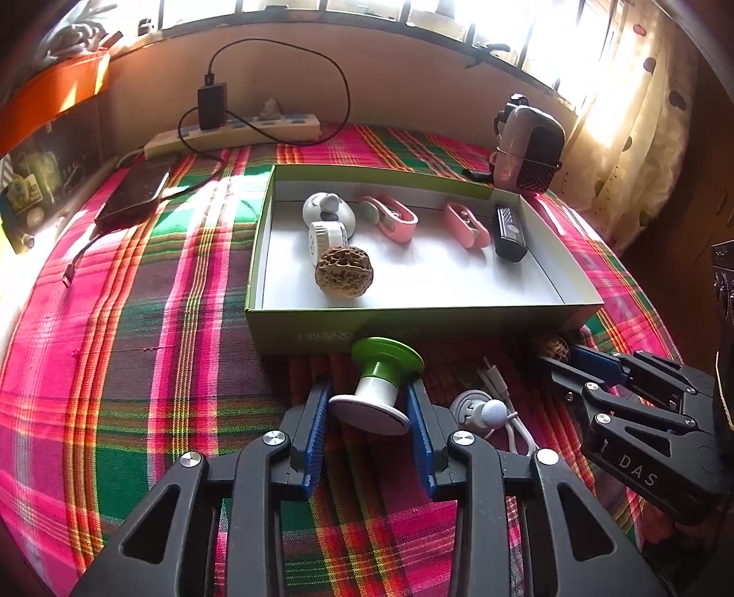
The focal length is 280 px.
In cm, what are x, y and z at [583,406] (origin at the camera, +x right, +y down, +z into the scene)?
(10.1, 4.4, 9.8)

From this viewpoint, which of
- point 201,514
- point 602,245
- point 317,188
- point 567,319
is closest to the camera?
point 201,514

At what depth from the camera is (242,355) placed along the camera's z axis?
5.19 inches

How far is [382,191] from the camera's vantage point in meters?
0.22

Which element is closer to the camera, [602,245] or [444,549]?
[444,549]

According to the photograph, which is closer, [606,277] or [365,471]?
[365,471]

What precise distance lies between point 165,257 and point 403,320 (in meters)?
0.17

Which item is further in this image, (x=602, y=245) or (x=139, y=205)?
(x=602, y=245)

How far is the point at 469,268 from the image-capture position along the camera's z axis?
20.3 cm

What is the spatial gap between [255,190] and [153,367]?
17.8 cm

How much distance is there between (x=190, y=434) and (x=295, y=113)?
0.49 metres

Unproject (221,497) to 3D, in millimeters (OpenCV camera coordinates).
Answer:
(-44, 55, 63)

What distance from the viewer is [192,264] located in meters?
0.16

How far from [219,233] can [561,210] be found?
48.8 cm

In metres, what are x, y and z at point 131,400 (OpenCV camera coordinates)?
(-0.120, 0.045, 0.102)

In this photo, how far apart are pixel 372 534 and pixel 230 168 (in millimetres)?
335

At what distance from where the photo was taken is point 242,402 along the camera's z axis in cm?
11.7

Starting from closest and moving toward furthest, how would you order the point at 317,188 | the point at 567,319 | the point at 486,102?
1. the point at 567,319
2. the point at 317,188
3. the point at 486,102

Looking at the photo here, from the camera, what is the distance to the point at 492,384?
132 millimetres

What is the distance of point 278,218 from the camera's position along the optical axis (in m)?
0.20

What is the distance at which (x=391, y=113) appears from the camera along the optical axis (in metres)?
0.43

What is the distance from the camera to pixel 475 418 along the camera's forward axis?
11.1cm

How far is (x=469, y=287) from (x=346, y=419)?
130mm
